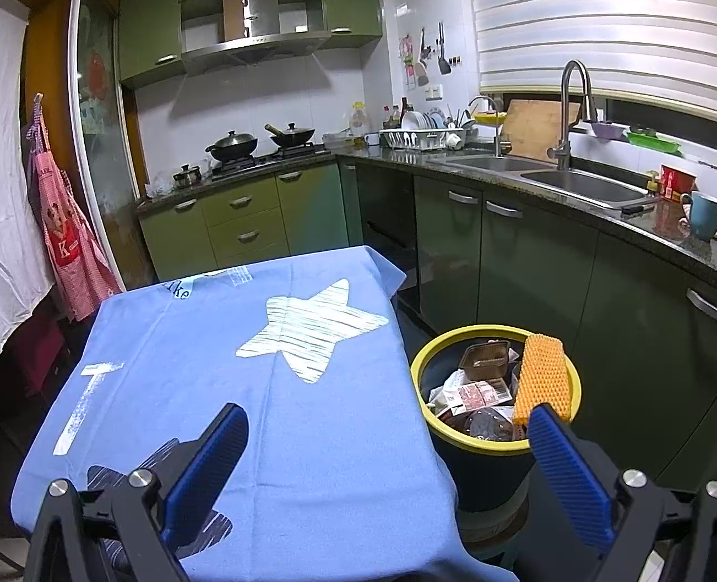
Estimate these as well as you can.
Point to a reddish printed wrapper.
Answer: (482, 395)
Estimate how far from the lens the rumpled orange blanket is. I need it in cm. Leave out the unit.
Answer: can't see any rumpled orange blanket
Where in the image do you see the brown tray, and how far from the camera (in cm)?
Answer: (484, 360), 46.2 cm
Estimate the real-world distance between the dark green cabinets at (545, 277) and point (601, 394). I need it in cm. Leave out the unit.
Answer: 35.0
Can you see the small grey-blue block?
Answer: nope
Where in the image do you see a blue cloth, and how far from the camera (in cm)?
Answer: (259, 393), 37.8 cm
